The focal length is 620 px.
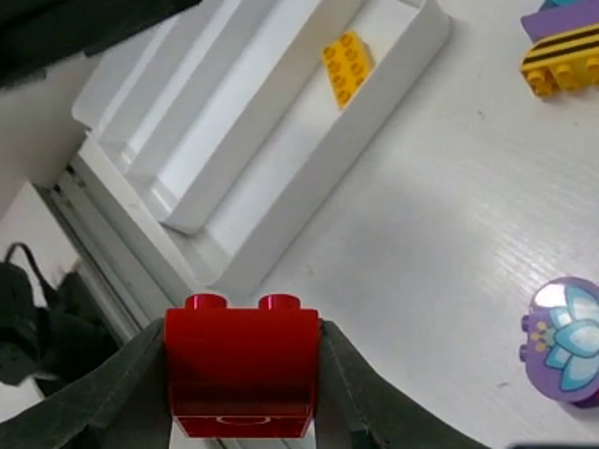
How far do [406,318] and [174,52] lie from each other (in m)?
0.392

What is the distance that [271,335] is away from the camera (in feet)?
0.411

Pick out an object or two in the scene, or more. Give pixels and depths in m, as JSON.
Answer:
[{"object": "tray", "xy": [337, 162], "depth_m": 0.457}, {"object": "yellow brick", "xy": [345, 65], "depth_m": 0.478}, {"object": "red brick", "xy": [242, 354], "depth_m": 0.124}]

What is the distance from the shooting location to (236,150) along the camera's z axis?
52.0 centimetres

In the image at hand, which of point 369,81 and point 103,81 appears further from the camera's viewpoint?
point 103,81

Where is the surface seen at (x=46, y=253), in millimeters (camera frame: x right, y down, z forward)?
(-285, 33, 684)

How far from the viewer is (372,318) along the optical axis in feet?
1.364

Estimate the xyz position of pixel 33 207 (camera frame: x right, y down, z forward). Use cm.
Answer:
(-32.3, -2.0, 73.8)

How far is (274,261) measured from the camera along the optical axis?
47.7 cm

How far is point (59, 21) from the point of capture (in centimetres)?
25.7

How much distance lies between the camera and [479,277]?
0.382 m

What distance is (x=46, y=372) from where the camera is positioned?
522 mm

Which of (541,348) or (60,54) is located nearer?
(60,54)

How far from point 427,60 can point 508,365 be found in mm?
223

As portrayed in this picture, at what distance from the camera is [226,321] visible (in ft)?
0.412

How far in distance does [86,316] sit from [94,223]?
13.4 centimetres

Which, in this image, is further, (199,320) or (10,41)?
(10,41)

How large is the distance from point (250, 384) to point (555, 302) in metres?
0.241
